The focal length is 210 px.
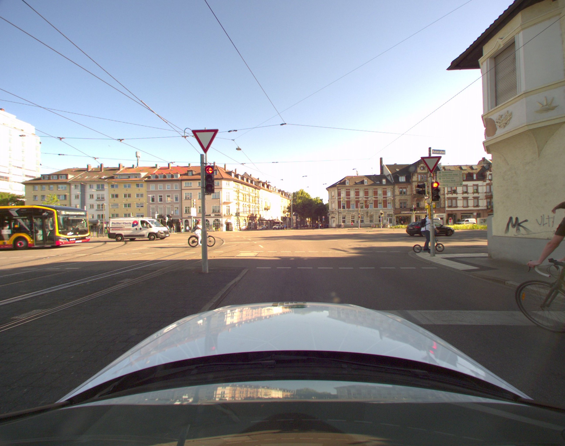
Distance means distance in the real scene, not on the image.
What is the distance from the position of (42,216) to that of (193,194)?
44132 mm

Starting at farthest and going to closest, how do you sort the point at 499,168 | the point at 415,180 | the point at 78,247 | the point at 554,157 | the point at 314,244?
the point at 415,180
the point at 78,247
the point at 314,244
the point at 499,168
the point at 554,157

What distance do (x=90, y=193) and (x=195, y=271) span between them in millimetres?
73891

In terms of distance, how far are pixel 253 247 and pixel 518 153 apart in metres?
11.7

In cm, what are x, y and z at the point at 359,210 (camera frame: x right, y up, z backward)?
(1988, 289, -5723)

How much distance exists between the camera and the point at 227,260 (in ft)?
26.6

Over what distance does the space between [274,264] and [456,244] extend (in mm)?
12614

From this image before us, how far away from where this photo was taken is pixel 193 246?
45.8 feet

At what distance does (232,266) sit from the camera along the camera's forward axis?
286 inches

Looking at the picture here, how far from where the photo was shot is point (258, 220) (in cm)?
7645

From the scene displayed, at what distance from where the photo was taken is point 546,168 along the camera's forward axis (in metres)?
5.96

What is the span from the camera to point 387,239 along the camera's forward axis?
1697 cm

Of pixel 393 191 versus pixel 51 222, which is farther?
pixel 393 191

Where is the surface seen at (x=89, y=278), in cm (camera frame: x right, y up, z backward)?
(-540, -155, -580)

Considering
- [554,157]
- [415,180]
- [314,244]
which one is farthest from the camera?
[415,180]

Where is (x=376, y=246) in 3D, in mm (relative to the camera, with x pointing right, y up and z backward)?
(5450, -1462, -12850)

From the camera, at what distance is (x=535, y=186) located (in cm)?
624

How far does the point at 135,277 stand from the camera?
585 cm

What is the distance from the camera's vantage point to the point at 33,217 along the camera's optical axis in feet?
50.0

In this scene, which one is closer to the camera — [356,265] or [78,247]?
[356,265]

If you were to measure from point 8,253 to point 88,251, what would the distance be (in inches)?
249

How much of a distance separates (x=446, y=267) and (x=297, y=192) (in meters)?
62.4

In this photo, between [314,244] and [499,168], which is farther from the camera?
[314,244]
